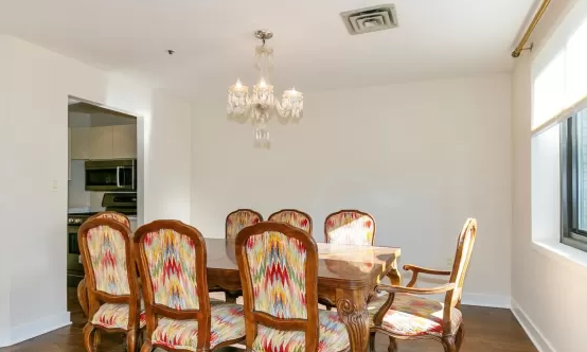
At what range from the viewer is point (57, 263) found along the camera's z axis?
11.2ft

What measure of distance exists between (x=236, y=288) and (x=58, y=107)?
101 inches

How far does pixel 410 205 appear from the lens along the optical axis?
14.1ft

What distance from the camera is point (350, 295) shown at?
1825 millimetres

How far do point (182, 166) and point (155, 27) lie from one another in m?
2.50

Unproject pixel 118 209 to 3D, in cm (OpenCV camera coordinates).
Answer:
(-236, 46, 510)

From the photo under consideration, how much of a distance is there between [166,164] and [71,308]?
1.93m

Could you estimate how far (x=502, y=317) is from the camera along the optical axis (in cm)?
357

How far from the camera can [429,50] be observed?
11.1ft

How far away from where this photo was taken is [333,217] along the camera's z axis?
360 cm

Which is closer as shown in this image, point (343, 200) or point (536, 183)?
point (536, 183)

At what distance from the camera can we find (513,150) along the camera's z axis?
391 cm

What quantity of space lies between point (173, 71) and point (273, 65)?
1083mm

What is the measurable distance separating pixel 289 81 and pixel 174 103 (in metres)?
1.66

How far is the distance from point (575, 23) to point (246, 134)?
3.63 meters

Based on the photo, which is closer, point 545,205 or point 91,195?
point 545,205

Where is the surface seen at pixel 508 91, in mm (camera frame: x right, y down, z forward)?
(2248, -875, 4027)

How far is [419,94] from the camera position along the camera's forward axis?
4337 mm

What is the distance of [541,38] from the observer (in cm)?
296

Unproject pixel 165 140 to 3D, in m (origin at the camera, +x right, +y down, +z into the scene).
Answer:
(-1.62, -0.44, 4.85)

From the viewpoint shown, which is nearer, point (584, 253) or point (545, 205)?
point (584, 253)

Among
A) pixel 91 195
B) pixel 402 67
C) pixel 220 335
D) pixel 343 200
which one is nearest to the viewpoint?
pixel 220 335

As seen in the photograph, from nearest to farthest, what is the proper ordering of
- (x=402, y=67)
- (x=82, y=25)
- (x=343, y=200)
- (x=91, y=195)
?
(x=82, y=25), (x=402, y=67), (x=343, y=200), (x=91, y=195)
